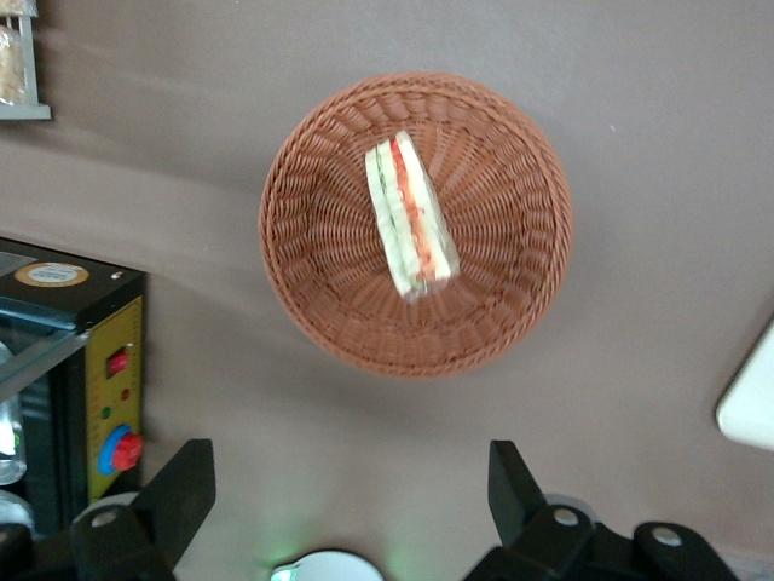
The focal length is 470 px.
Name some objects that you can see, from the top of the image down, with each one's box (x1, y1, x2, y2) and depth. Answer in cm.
- brown wicker basket: [259, 73, 572, 378], 45.9 cm
- wrapped sandwich: [365, 131, 460, 301], 38.1 cm
- black and yellow machine: [0, 238, 145, 536], 42.2 cm

